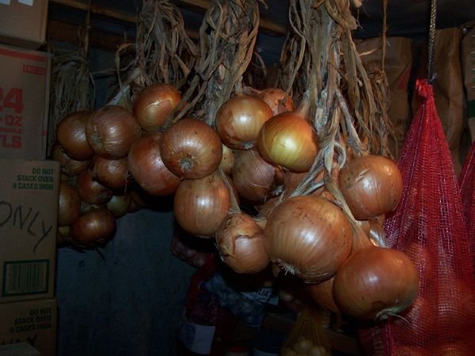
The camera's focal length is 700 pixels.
<question>For a 30 cm opening, is the onion with papery skin seen at (308, 237) narrow enough?</question>
<answer>Yep.</answer>
<question>The brown paper bag seen at (394, 80) — depth in cm?</question>
<answer>136.4 cm.</answer>
<question>Quick one: depth of the onion with papery skin seen at (308, 237) in cm?</question>
<answer>82.4 cm.</answer>
